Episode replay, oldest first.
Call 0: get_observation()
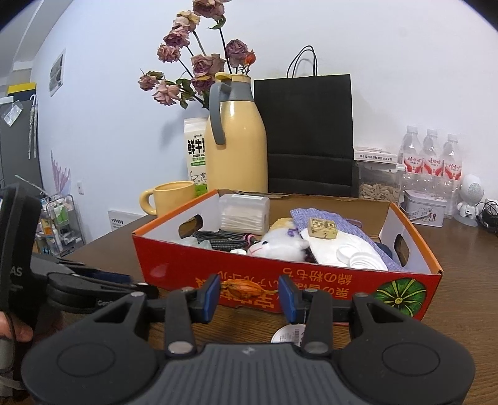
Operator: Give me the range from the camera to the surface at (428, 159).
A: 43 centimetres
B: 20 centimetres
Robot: A: 43 centimetres
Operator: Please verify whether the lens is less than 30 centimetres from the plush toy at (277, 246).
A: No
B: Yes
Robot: B: Yes
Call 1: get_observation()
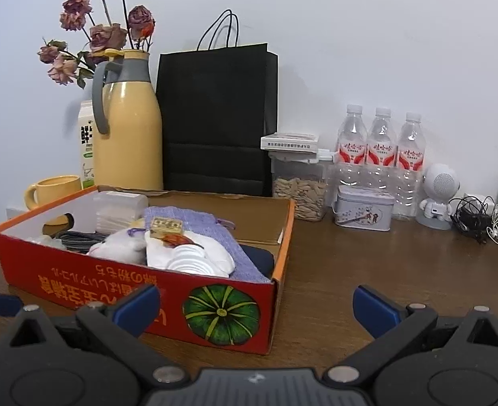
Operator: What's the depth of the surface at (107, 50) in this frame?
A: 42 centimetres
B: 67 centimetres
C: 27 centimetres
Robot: A: 42 centimetres
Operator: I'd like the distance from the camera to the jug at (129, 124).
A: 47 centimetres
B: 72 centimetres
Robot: A: 47 centimetres
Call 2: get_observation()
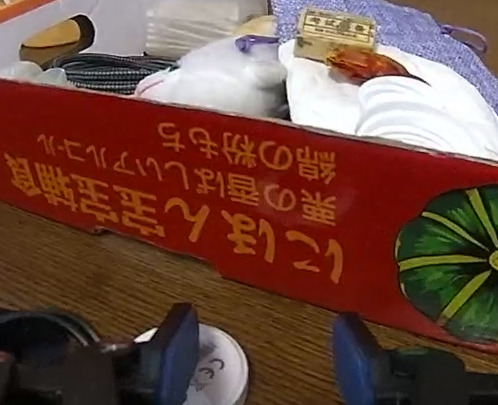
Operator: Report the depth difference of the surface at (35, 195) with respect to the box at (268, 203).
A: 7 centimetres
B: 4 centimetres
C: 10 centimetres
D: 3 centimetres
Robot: A: 7 centimetres
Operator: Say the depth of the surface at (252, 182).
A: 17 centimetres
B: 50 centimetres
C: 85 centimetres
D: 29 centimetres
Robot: A: 17 centimetres
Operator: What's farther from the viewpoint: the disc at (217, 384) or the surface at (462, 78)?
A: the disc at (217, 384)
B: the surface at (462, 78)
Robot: B: the surface at (462, 78)
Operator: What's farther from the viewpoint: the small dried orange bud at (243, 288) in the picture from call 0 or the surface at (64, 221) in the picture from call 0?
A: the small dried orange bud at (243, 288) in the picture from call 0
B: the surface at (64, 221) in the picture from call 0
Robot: B: the surface at (64, 221) in the picture from call 0
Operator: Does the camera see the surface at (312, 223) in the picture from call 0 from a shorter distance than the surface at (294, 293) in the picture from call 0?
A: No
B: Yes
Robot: A: No
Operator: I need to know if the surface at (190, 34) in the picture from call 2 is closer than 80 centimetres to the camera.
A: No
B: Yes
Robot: B: Yes
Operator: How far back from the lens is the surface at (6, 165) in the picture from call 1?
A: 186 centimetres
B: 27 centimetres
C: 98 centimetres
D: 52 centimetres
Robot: C: 98 centimetres
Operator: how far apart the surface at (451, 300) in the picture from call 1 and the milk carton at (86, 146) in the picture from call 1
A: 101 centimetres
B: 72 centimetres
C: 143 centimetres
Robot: B: 72 centimetres
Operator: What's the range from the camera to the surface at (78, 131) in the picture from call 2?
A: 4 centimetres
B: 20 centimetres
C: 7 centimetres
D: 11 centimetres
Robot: B: 20 centimetres
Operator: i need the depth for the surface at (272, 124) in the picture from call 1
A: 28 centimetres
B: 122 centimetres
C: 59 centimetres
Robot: C: 59 centimetres
